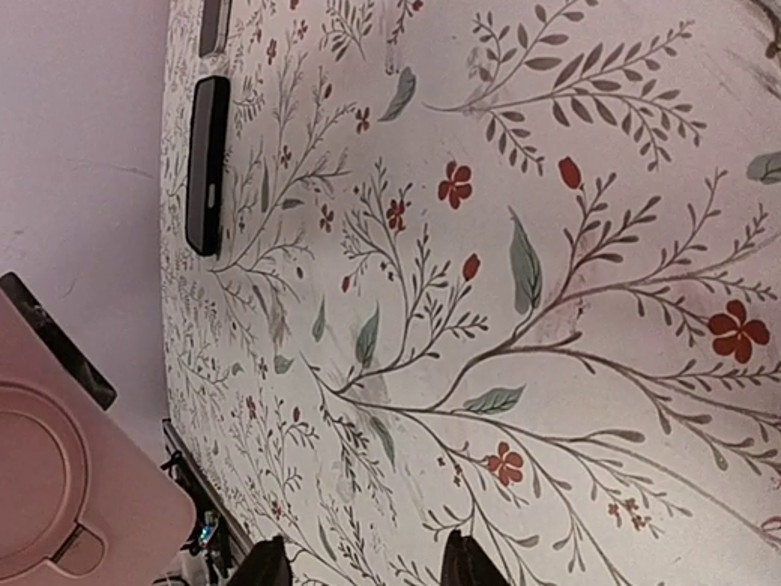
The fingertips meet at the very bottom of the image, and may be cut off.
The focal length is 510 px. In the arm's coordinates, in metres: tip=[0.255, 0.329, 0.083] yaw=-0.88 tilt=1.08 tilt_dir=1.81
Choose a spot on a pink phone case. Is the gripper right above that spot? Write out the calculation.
Pink phone case: at (26, 516)
Where the gripper would land: (586, 470)
Error right in the image ≈ -0.052 m
Error up in the image ≈ -0.001 m
Image right, in the arm's axes = (cos(yaw), sin(yaw)) = (cos(-0.88), sin(-0.88)) = (0.637, -0.771)
Image up, in the arm's axes = (-sin(yaw), cos(yaw)) = (0.771, 0.637)
Move = error right × image right + error up × image up = -0.052 × (0.637, -0.771) + (-0.001) × (0.771, 0.637) = (-0.034, 0.039) m
Target = tip + move = (0.255, 0.329) + (-0.034, 0.039) = (0.221, 0.368) m
Distance to move = √((-0.034)² + 0.039²) = 0.052 m
Lined up (within 0.02 m)? 0.052 ≥ 0.02, so no
